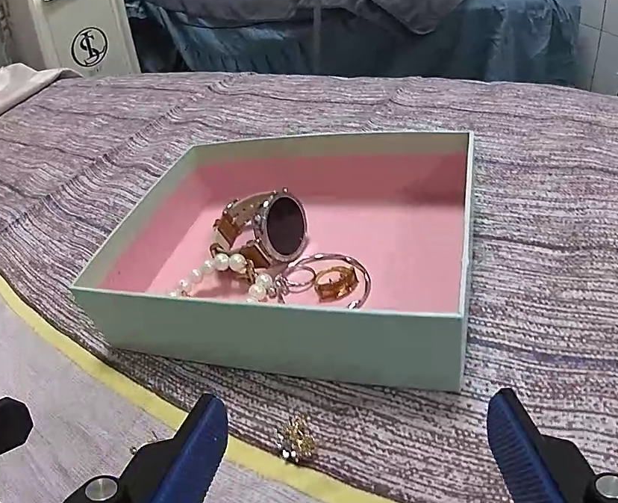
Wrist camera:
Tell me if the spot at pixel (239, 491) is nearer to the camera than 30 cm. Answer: yes
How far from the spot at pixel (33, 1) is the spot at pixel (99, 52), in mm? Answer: 316 mm
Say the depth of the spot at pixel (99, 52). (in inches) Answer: 52.7 in
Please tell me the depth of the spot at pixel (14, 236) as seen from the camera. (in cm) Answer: 34.0 cm
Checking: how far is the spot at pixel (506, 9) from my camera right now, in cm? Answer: 74.2 cm
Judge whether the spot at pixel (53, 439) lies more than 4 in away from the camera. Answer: yes
